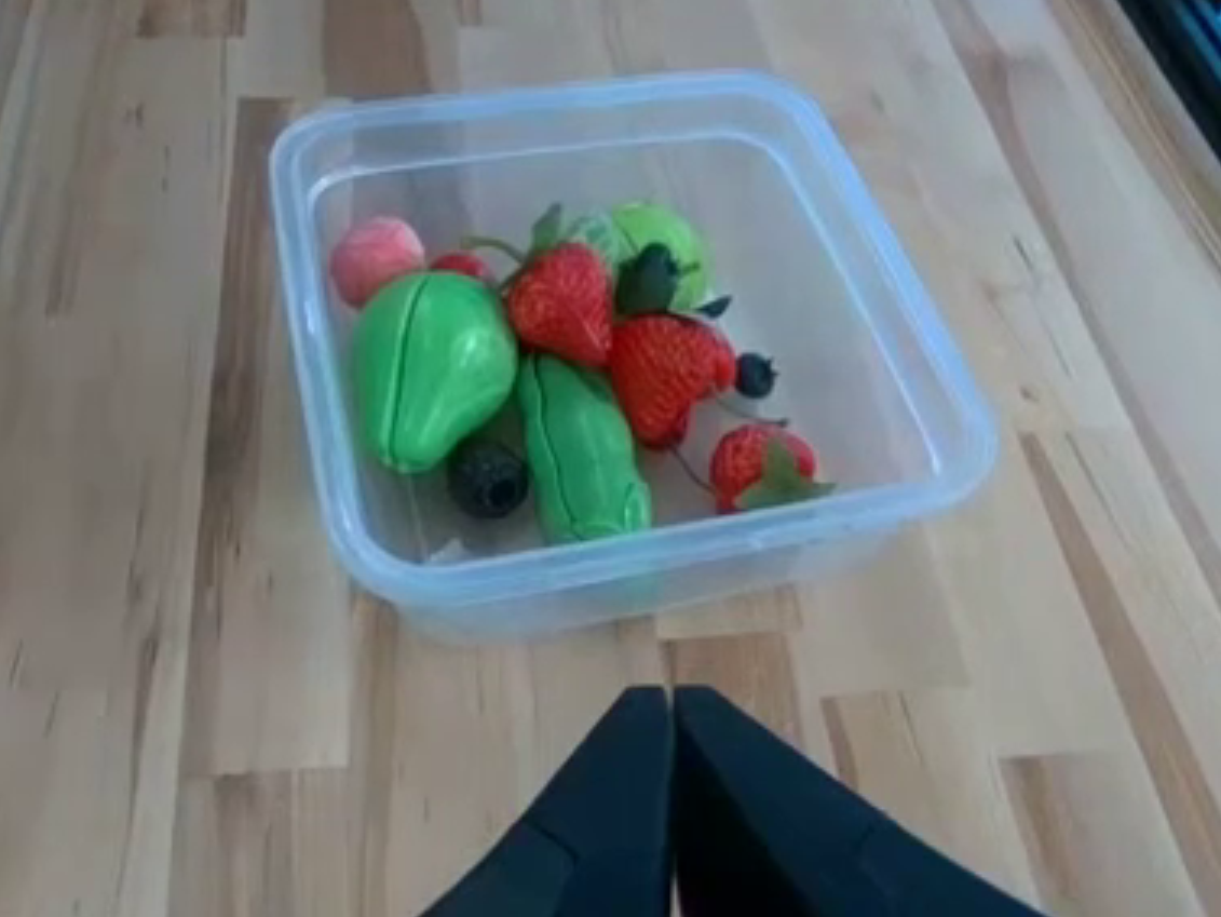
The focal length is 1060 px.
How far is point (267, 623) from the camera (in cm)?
30.0
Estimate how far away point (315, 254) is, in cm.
29.6
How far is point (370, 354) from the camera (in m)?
0.305
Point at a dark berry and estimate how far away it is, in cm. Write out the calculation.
Location: (484, 468)
Edge pixels: (448, 476), (529, 476)
Size in pixels = 529 − 448 = 81 px
True size ≈ 2.5 cm
Distance = focal length × true size / size in pixels = 1060 × 2.5 / 81 = 32.7 cm
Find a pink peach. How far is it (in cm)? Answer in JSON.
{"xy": [377, 254], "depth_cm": 32.1}
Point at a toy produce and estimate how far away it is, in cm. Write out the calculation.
Location: (435, 348)
Edge pixels: (435, 273), (435, 464)
Size in pixels = 464 − 273 = 191 px
True size ≈ 5.6 cm
Distance = focal length × true size / size in pixels = 1060 × 5.6 / 191 = 31.1 cm
